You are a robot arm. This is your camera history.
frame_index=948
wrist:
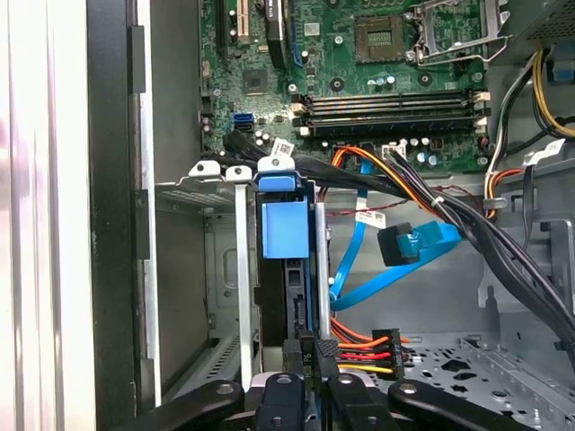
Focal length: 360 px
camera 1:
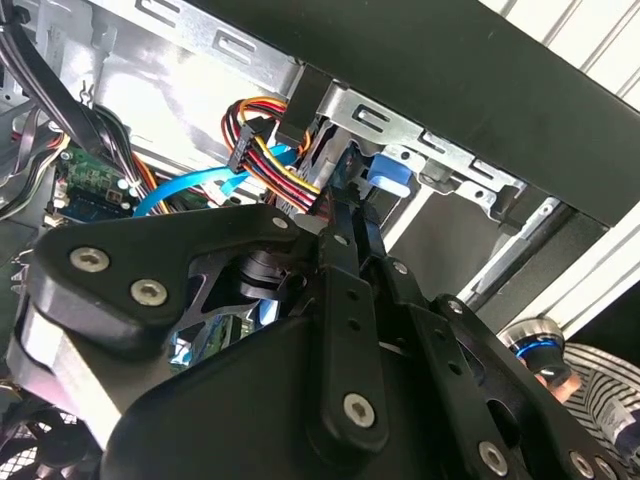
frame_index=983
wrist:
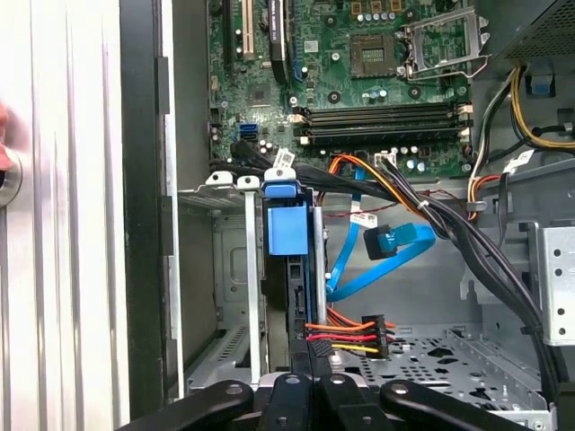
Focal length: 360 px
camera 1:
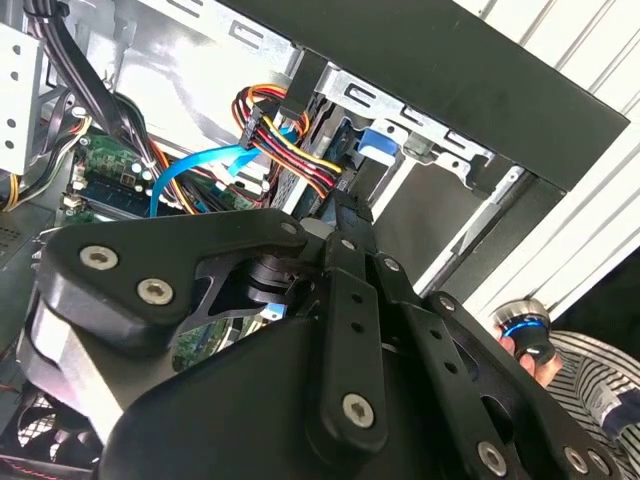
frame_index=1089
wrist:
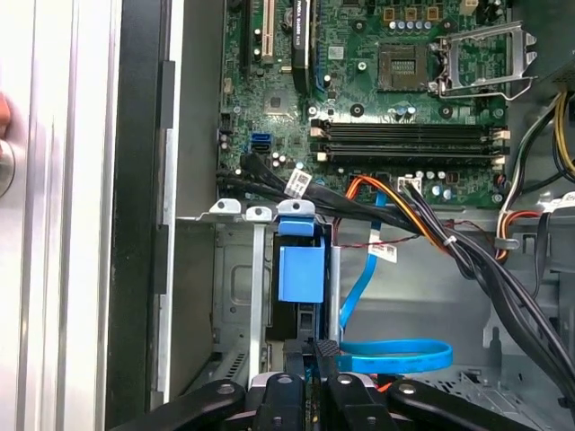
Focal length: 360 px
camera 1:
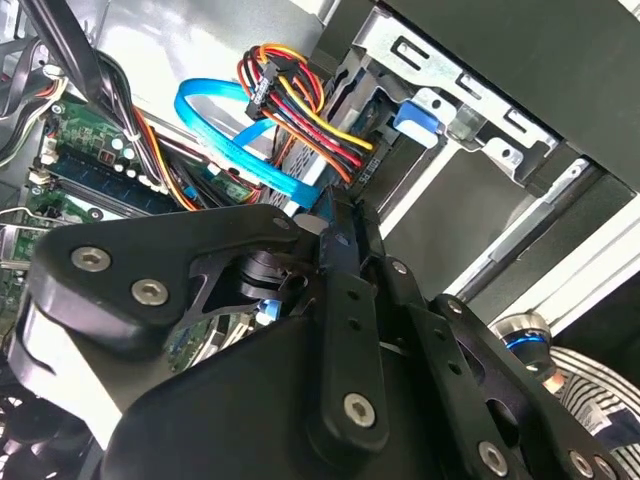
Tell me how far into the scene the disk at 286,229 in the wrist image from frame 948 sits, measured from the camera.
0.166 meters
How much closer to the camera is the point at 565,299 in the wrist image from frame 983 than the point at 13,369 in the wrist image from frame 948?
0.161 meters
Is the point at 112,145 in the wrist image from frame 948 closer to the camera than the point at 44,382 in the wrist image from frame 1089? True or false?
True
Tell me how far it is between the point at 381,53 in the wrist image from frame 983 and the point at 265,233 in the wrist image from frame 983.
0.236 meters
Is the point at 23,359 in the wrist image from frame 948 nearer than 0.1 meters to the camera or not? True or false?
False
